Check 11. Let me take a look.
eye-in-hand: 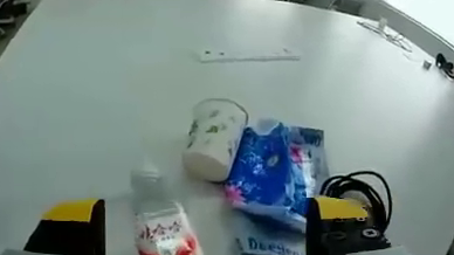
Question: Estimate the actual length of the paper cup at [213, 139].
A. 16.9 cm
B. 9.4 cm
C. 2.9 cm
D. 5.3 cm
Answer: B.

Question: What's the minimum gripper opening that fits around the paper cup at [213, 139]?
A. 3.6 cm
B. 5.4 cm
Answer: B.

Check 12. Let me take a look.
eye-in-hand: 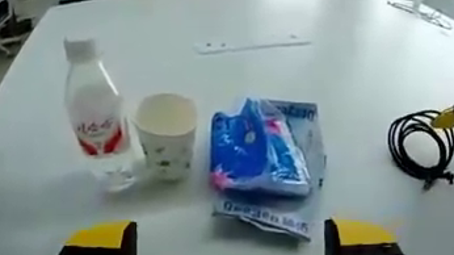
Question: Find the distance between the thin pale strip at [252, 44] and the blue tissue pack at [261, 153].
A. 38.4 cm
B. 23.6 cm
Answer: A.

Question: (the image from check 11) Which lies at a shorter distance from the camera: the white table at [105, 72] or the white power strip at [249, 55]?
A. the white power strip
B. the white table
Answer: B.

